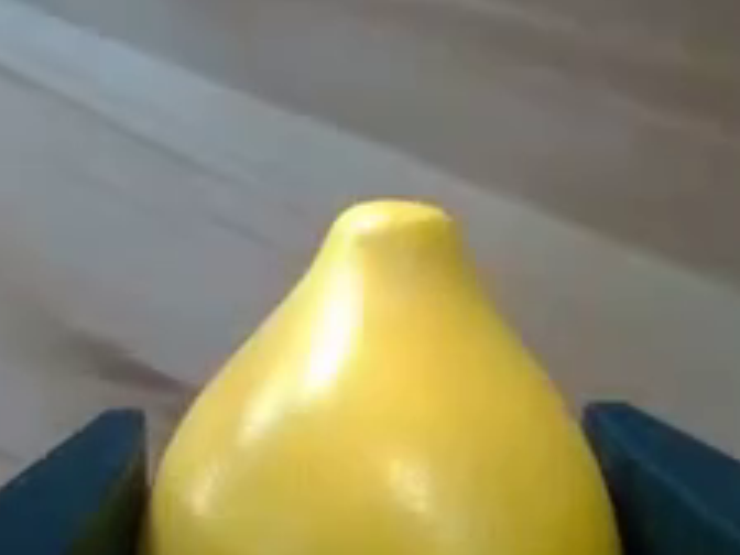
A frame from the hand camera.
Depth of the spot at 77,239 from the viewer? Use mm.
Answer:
160
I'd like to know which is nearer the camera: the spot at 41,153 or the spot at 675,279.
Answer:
spot at 675,279
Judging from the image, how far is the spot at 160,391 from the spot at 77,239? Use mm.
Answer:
26
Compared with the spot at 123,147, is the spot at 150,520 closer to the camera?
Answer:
Yes
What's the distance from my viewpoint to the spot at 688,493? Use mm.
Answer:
86
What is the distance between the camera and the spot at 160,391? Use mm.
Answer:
159
